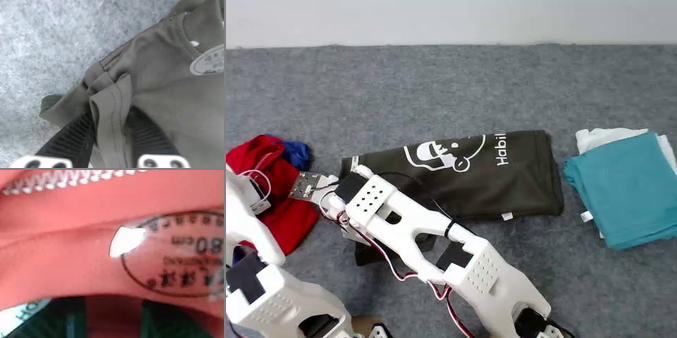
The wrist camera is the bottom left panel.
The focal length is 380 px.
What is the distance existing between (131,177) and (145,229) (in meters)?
0.013

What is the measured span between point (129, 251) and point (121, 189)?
0.053ft

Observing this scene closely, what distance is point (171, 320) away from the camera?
11.4cm

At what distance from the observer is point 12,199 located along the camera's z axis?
9.5cm

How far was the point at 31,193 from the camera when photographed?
0.310 ft

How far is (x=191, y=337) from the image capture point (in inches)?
4.19

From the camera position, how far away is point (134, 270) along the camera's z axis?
98 mm

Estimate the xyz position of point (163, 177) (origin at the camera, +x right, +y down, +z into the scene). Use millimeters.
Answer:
(12, -18, 87)

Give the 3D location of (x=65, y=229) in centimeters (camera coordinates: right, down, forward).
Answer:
(-1.2, -0.6, 9.7)

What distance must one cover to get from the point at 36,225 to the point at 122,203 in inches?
0.93

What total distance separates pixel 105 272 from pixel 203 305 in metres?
0.029

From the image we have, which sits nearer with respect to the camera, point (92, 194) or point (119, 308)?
point (92, 194)

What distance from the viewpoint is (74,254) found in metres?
0.100

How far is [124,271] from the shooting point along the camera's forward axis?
0.098 m

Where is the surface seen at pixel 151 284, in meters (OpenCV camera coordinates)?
(0.010, 0.008, 0.100)

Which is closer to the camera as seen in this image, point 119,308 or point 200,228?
point 200,228

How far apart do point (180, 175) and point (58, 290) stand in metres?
0.044

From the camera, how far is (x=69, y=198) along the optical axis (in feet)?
0.306

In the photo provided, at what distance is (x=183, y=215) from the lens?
0.295 feet
